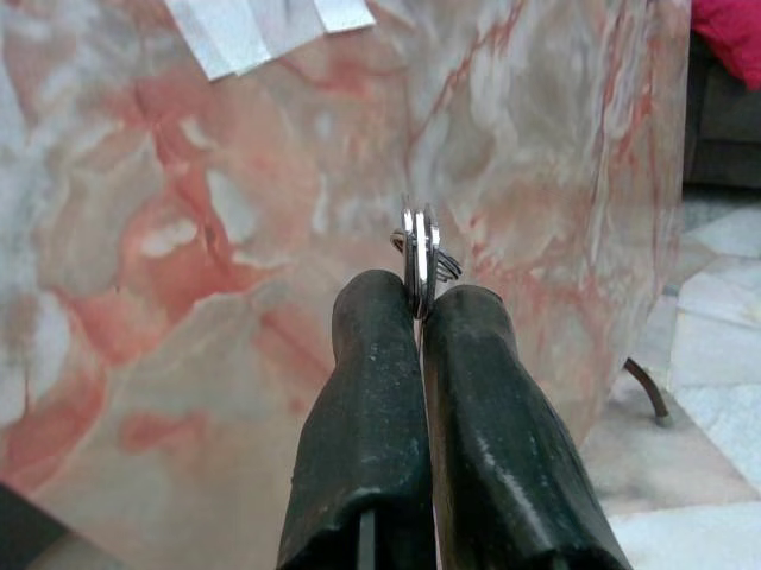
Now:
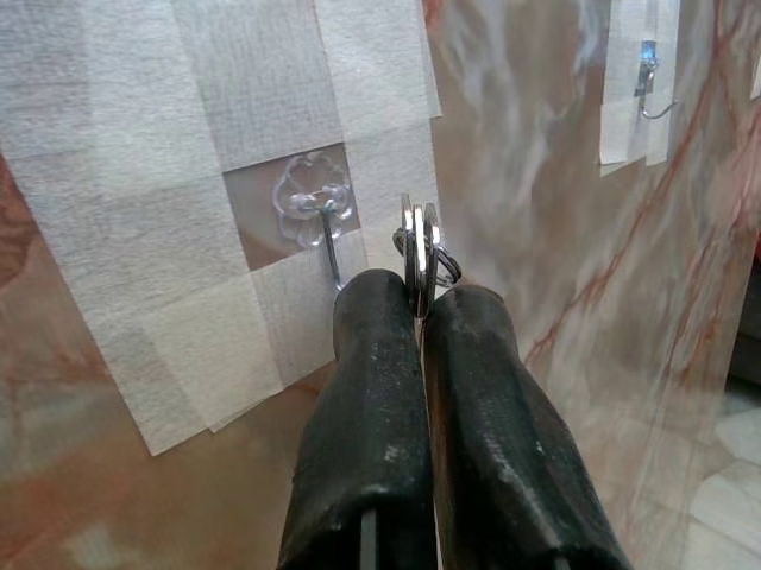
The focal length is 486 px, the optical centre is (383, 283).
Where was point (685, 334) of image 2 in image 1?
[612, 98]
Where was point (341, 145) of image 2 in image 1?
out of view
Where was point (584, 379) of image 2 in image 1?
[506, 110]
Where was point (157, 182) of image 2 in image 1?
out of view
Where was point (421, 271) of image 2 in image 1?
moved
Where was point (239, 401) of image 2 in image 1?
[246, 60]
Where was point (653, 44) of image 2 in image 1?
out of view
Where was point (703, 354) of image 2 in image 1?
[640, 124]
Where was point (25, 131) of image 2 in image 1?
out of view
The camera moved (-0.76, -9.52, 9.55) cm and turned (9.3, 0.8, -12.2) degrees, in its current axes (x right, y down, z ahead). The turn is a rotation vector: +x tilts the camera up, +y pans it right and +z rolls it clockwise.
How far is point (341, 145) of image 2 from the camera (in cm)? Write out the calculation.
Match in image 1: out of view, so can't triangulate
Depth ≈ 11.5 cm
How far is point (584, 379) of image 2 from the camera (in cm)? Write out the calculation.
Match in image 1: (506, 110)
Lens distortion: small
Without the rotation = (506, 110) rotated by (-9.3, -0.8, 12.2) degrees = (518, 222)
Disparity in y = 222 - 379 = -157 px
Pixels from centre = 222 - 283 = -61 px
Depth = (focal length * move down - pixels from centre * move ahead) / disparity = (486 * (-9.52) - (-61) * 9.55) / (-157) = (-4626.72 - (-582.55)) / (-157) = -4044.17 / (-157) = 25.8 cm
